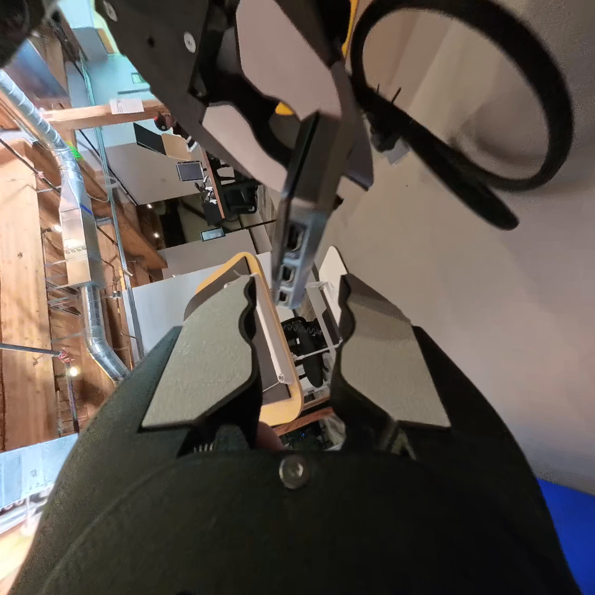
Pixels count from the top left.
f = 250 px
Input: The surface at <12, 472> and the surface at <343, 308>: which is further from the camera?
Output: the surface at <12, 472>
Input: Give the 3D distance separating the surface at <27, 441> and the surface at <475, 439>. In meters, please.
Output: 3.806 metres
Input: Is the surface at <76, 116> set back farther from the camera than the surface at <377, 262>? True or false?
Output: true
Input: Is the surface at <475, 439> in front of the surface at <515, 256>, as seen from the camera? True or false?
Output: true
Input: In this picture, how far from the camera is the surface at <27, 441> (meters)?
Output: 2.417 metres
